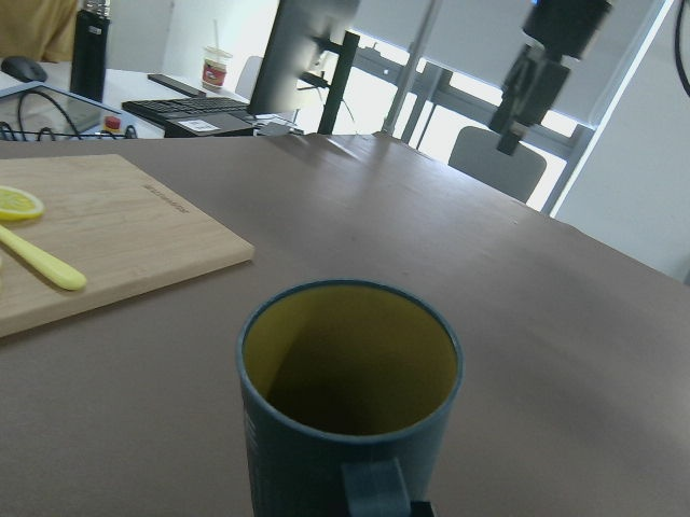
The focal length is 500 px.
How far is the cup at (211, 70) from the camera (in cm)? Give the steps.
Actual size ≈ 12.7 cm
Endpoints: (206, 87), (219, 49)
Apparent size = √((219 - 206)² + (87 - 49)²) = 40 px
Depth = focal length · actual size / apparent size = 500 · 12.7 / 40 = 158.8 cm
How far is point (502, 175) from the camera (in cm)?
239.0
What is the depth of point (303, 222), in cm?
70.2
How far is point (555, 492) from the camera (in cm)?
40.7
